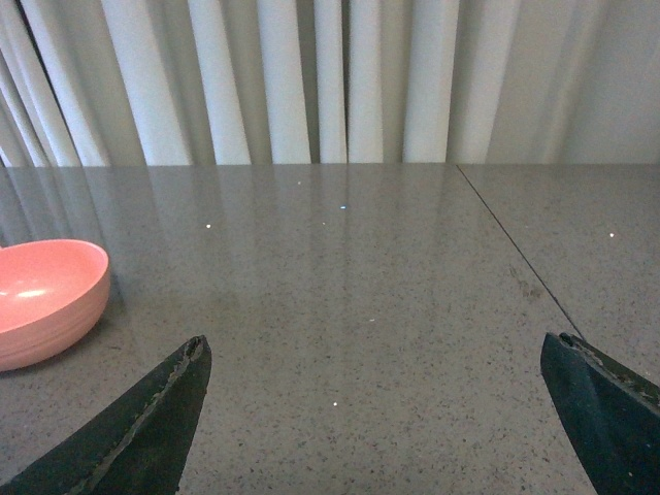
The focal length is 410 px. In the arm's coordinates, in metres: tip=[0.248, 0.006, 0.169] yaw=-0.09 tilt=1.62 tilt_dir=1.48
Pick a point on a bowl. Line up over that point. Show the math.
Bowl: pixel (42, 293)
Where the gripper would land: below the image
Error right in the image ≈ -0.283 m
Error up in the image ≈ 0.240 m
Image right, in the arm's axes = (cos(yaw), sin(yaw)) = (cos(-0.09), sin(-0.09)) = (0.996, -0.090)
Image up, in the arm's axes = (-sin(yaw), cos(yaw)) = (0.090, 0.996)
Move = error right × image right + error up × image up = -0.283 × (0.996, -0.090) + 0.240 × (0.090, 0.996) = (-0.260, 0.265) m
Target = tip + move = (0.248, 0.006) + (-0.260, 0.265) = (-0.012, 0.271) m
Distance to move = √((-0.260)² + 0.265²) = 0.371 m
Already lined up (within 0.02 m)? 0.371 ≥ 0.02, so no
